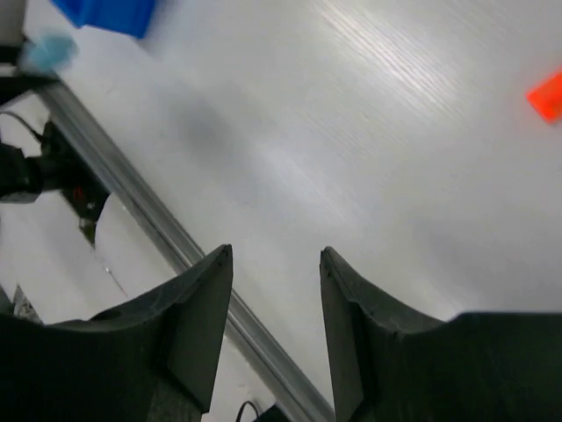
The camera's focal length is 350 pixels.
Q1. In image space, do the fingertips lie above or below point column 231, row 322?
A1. The fingertips appear above point column 231, row 322 in the 2D image.

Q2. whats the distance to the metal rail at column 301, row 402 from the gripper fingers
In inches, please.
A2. Distance from the fingertips to the metal rail at column 301, row 402: 14.5 in.

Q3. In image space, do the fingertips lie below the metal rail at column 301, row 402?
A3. No.

